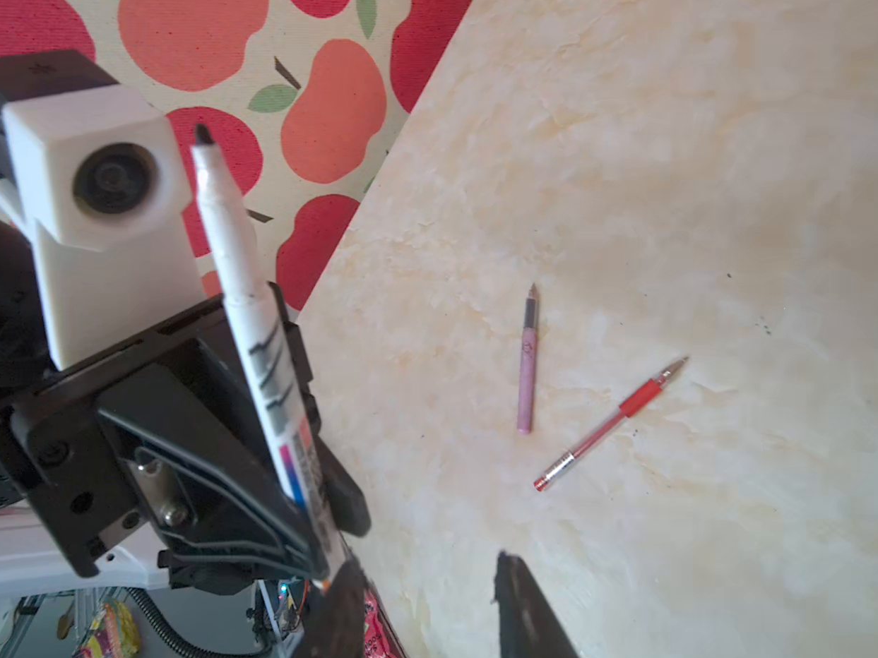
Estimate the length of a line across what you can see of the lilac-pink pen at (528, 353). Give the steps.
Actual size ≈ 12.2 cm
Edge pixels: (524, 433), (532, 284)
Size in the image = √((532 − 524)² + (433 − 284)²) = 149 px
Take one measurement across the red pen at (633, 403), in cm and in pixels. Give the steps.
Actual size ≈ 13.8 cm
Edge pixels: (536, 489), (687, 358)
Size in the image = √((687 − 536)² + (489 − 358)²) = 200 px
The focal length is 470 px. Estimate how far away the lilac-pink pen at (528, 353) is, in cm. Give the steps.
Depth = focal length × actual size ÷ size in the image = 470 × 12.2 ÷ 149 = 38.5 cm
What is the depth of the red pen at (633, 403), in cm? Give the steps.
Depth = focal length × actual size ÷ size in the image = 470 × 13.8 ÷ 200 = 32.4 cm
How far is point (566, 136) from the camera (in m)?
0.460
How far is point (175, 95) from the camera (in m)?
0.563
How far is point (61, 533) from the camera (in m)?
0.150
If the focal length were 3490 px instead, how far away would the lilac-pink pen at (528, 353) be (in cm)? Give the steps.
Depth = focal length × actual size ÷ size in the image = 3490 × 12.2 ÷ 149 = 285.8 cm
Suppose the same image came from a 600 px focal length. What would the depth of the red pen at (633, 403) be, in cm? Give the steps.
Depth = focal length × actual size ÷ size in the image = 600 × 13.8 ÷ 200 = 41.4 cm
